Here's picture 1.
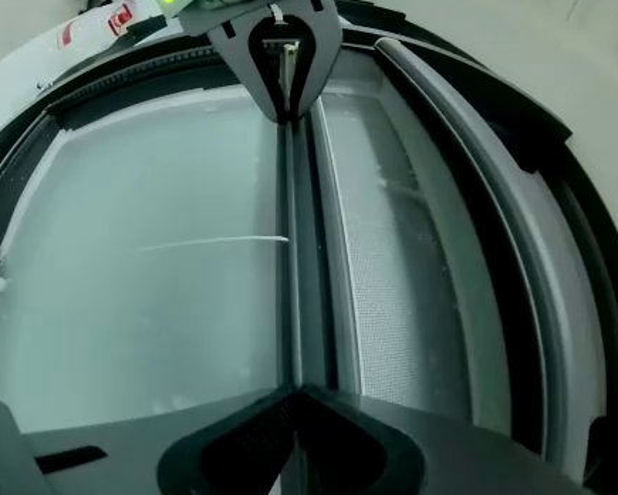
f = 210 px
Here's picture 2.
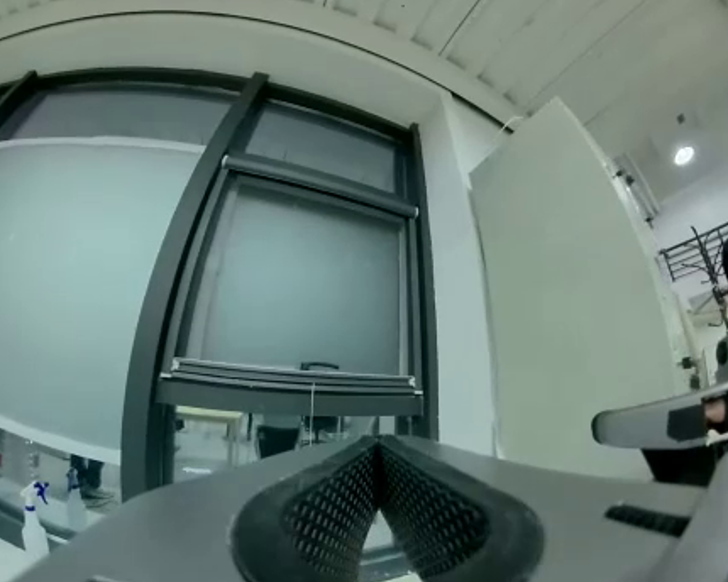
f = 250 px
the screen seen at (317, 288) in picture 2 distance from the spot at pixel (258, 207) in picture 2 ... 41.8 centimetres
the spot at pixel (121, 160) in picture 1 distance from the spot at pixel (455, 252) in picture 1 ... 48.6 centimetres
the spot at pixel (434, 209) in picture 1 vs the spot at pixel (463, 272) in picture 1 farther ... the spot at pixel (434, 209) in picture 1
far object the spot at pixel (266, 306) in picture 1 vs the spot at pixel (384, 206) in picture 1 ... the spot at pixel (384, 206) in picture 1
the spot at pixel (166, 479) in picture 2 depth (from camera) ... 53.7 centimetres
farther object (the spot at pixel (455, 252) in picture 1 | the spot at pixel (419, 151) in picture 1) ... the spot at pixel (419, 151) in picture 1
